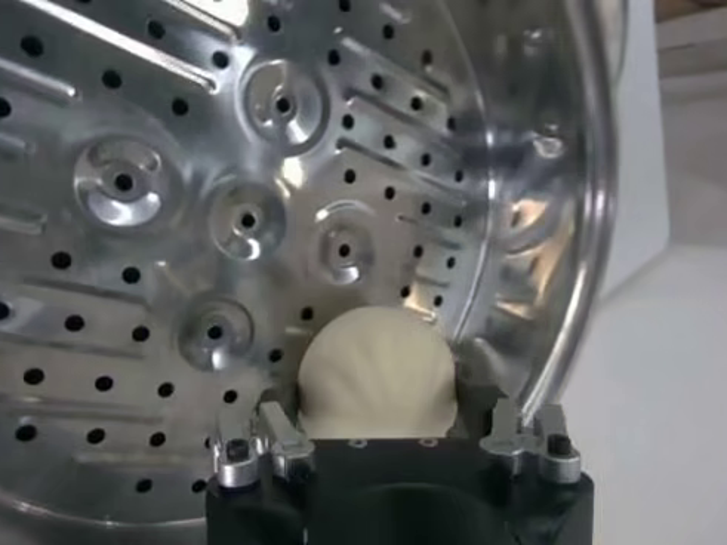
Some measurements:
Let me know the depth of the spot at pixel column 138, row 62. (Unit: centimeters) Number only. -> 20.1
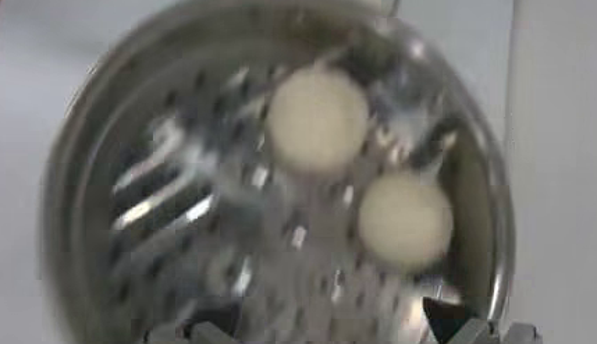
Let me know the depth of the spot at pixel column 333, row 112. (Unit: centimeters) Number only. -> 32.6
